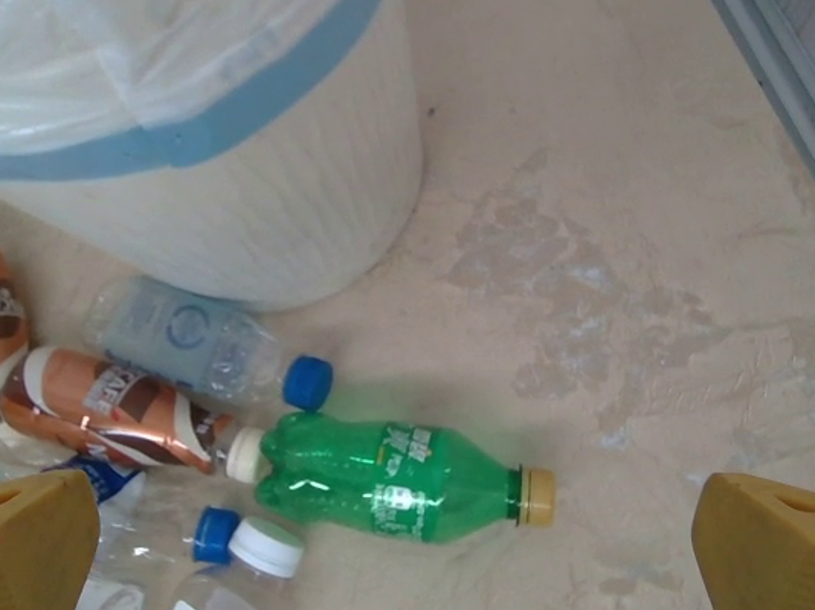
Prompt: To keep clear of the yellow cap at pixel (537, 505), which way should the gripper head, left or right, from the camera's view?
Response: left

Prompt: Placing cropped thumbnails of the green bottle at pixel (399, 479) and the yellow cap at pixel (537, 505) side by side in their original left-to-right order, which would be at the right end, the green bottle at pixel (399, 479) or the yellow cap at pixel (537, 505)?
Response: the yellow cap

